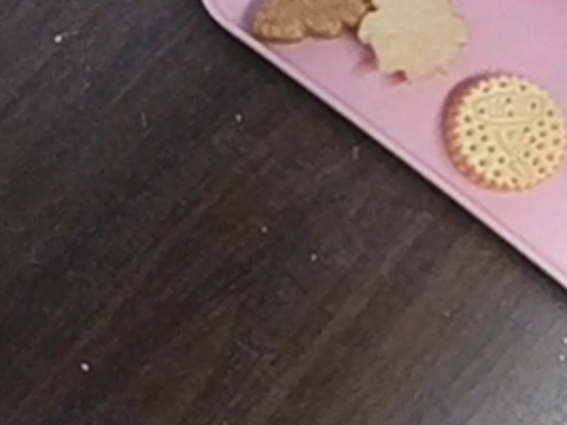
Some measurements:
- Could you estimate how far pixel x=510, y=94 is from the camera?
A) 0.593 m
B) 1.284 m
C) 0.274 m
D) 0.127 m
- C
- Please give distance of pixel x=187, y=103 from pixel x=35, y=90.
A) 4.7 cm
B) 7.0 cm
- B
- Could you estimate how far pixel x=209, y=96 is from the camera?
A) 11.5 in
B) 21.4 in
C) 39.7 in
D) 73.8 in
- A
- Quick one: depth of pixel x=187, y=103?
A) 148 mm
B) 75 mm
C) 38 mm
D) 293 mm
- D
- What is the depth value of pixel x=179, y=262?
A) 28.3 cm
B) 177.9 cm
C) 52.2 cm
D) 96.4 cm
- A
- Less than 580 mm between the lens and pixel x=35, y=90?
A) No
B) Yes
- B
